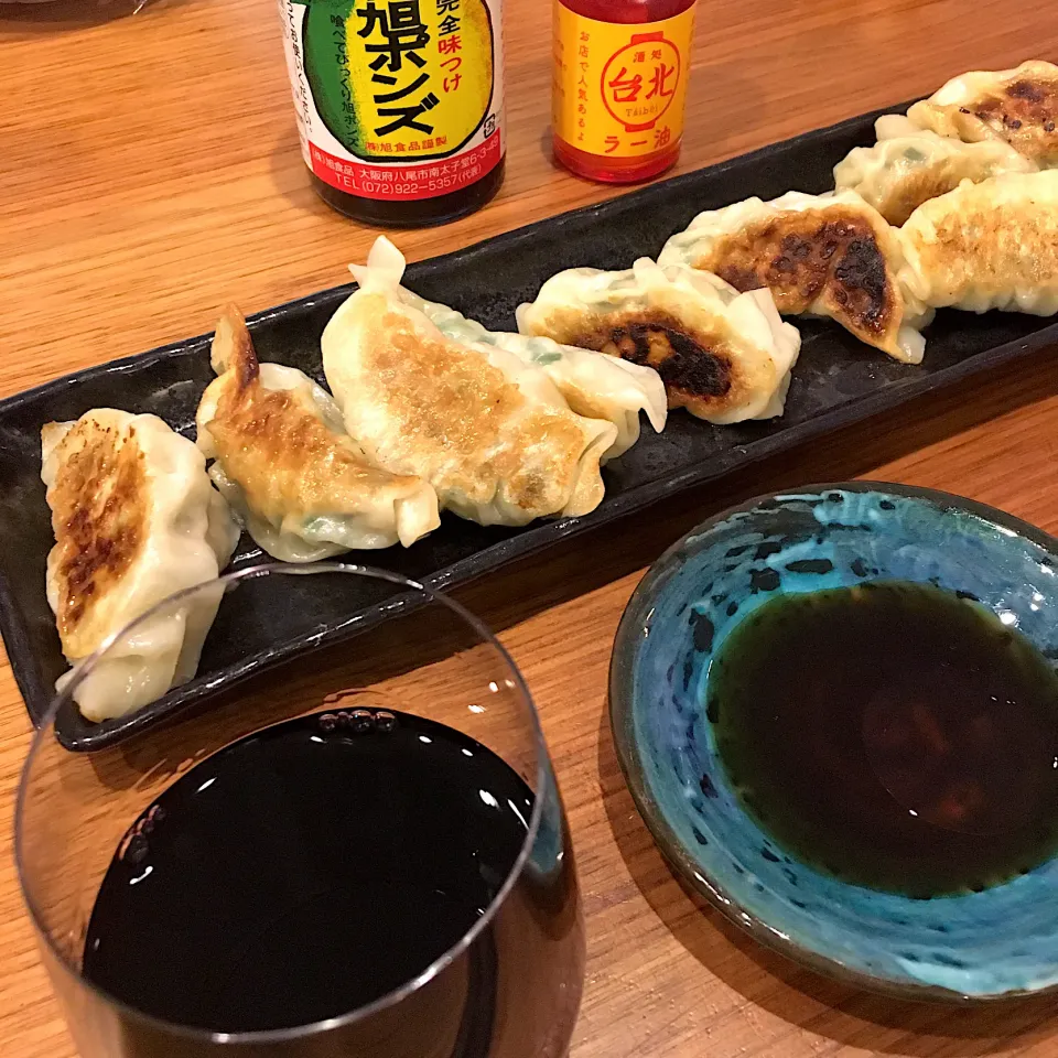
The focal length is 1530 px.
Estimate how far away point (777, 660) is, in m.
0.255
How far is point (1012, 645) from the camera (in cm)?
25.5
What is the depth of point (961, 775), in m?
0.242
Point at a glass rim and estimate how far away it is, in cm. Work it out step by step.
Position in the image: (400, 989)
Endpoints: (47, 949), (519, 671)
Apparent size = √((519 − 47)² + (949 − 671)²) = 548 px
Physical size ≈ 6.5 cm
Depth = focal length × physical size / apparent size = 1530 × 6.5 / 548 = 18.1 cm
